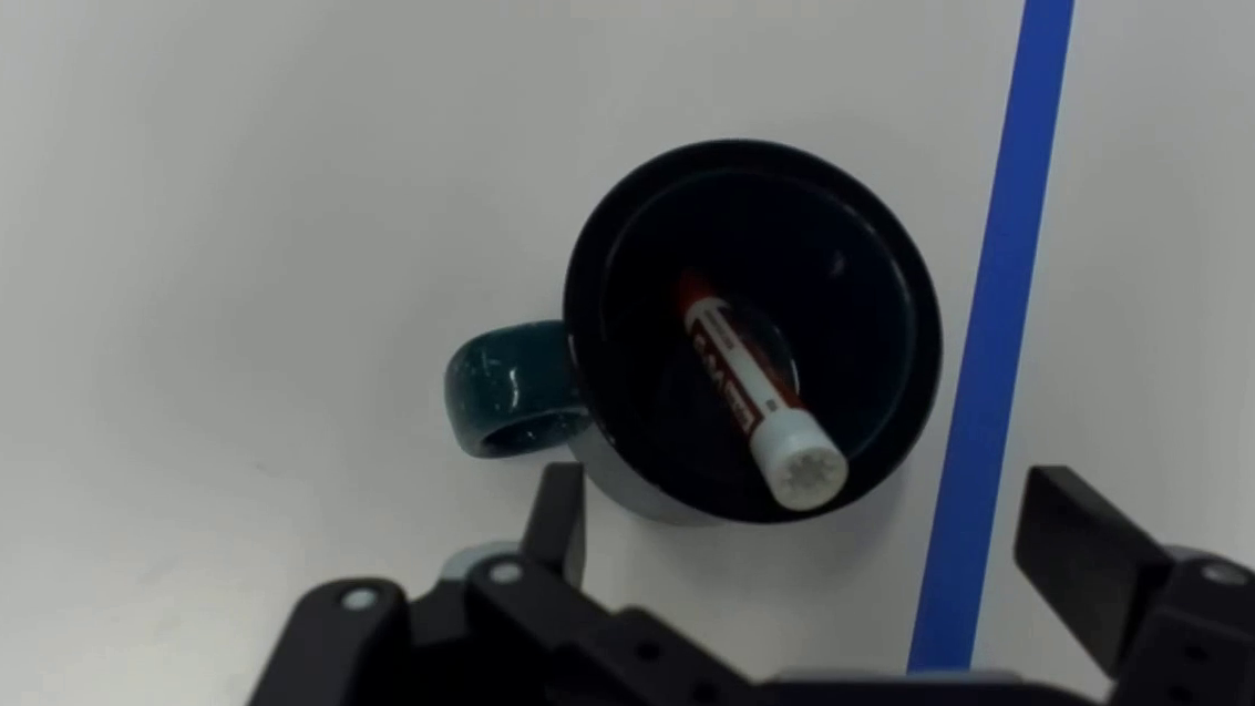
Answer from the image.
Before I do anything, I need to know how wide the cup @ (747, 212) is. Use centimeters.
12.6 centimetres.
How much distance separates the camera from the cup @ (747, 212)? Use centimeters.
23.4 centimetres.
